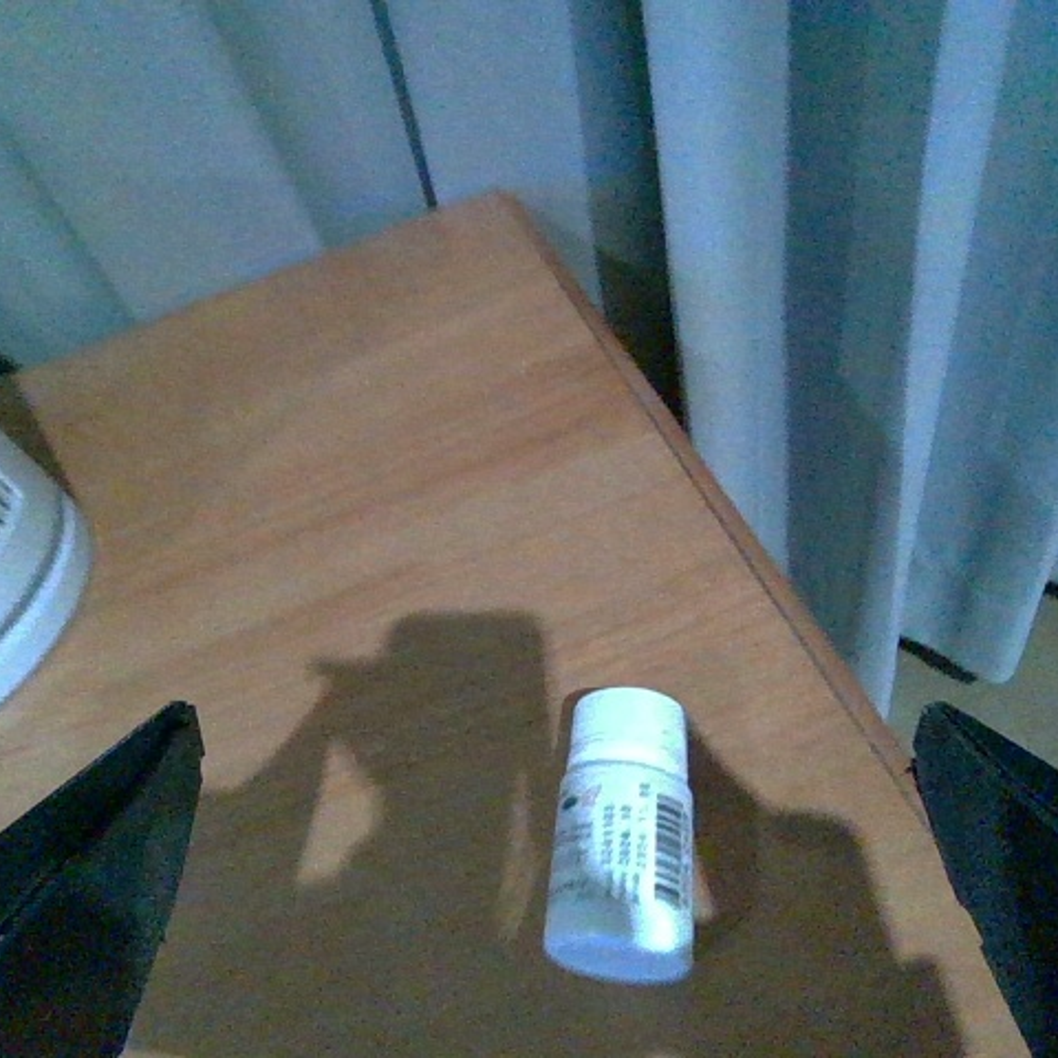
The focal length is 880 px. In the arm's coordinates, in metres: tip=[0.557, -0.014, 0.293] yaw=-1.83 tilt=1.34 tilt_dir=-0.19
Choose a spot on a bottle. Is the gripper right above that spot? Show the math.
Bottle: pixel (624, 856)
Spot straight below the gripper: (675, 1048)
Gap right in the picture ≈ -0.002 m
Gap up in the picture ≈ 0.027 m
Picture right, in the arm's axes = (cos(yaw), sin(yaw)) = (cos(-1.83), sin(-1.83)) = (-0.256, -0.967)
Picture up, in the arm's axes = (-sin(yaw), cos(yaw)) = (0.967, -0.256)
Move = gap right × picture right + gap up × picture up = -0.002 × (-0.256, -0.967) + 0.027 × (0.967, -0.256) = (0.027, -0.005) m
Target = tip + move = (0.557, -0.014) + (0.027, -0.005) = (0.584, -0.019) m
Length of the move = √(0.027² + (-0.005)²) = 0.027 m
Lined up (within 0.02 m)? 0.027 ≥ 0.02, so no
